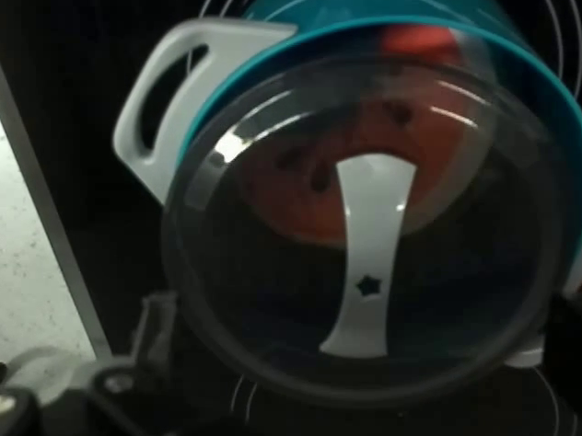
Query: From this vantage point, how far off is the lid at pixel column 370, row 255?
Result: approx. 6.8 inches
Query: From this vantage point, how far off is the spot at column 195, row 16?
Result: approx. 9.5 inches
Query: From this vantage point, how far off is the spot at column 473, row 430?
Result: approx. 14.4 inches
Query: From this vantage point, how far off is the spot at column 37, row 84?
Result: approx. 10.2 inches
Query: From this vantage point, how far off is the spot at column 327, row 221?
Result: approx. 6.8 inches
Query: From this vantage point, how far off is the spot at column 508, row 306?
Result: approx. 7.4 inches
